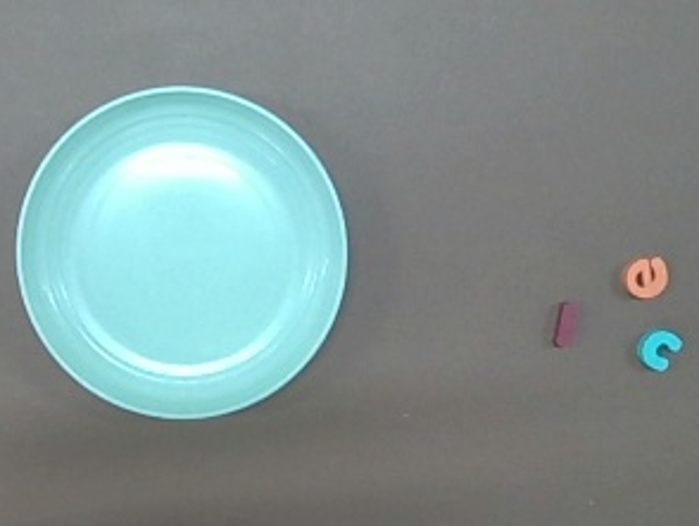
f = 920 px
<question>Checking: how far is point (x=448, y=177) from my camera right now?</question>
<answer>about 58.5 cm</answer>
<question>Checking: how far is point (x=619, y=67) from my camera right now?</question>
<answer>about 59.5 cm</answer>
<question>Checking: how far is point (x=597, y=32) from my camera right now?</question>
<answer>about 59.2 cm</answer>
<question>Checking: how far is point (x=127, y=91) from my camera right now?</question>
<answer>about 55.4 cm</answer>
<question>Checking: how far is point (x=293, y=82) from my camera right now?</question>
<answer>about 56.8 cm</answer>
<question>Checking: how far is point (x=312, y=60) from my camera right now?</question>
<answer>about 56.9 cm</answer>
